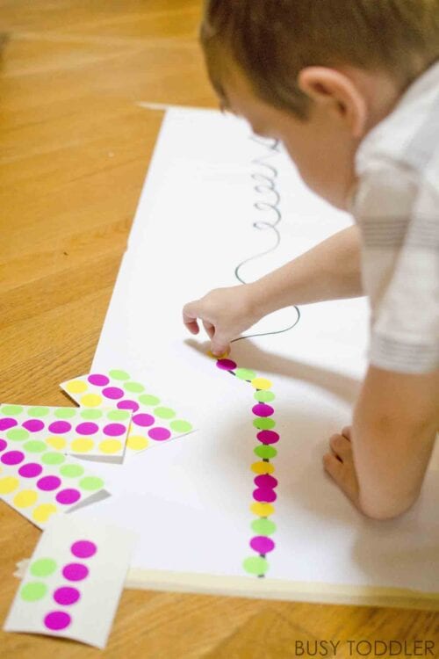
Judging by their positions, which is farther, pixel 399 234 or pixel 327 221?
pixel 327 221

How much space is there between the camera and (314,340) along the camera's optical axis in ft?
2.61

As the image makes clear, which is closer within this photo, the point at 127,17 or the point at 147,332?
the point at 147,332

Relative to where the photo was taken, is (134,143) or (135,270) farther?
(134,143)

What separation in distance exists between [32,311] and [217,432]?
0.88 ft

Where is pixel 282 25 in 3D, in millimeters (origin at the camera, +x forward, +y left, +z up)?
(485, -41, 198)

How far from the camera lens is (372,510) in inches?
23.2

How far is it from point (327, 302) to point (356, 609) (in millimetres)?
399

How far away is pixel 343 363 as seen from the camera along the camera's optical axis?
0.77 metres

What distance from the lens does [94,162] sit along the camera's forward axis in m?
1.15

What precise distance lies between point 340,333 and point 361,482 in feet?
0.84

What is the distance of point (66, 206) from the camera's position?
3.38 ft

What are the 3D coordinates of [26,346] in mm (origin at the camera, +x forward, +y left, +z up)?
(756, 195, -17)

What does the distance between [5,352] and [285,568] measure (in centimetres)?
36

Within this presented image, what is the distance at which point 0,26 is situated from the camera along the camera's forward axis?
173 cm

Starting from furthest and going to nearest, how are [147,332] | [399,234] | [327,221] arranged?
[327,221] > [147,332] > [399,234]

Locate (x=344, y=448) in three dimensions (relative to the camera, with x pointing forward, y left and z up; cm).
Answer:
(64, -11, -10)

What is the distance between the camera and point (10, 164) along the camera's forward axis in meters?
1.13

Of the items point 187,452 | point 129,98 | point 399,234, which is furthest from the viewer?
point 129,98

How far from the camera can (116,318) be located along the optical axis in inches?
31.7

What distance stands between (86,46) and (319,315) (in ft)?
3.63

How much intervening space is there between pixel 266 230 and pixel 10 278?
0.34 m

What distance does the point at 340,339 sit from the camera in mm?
802
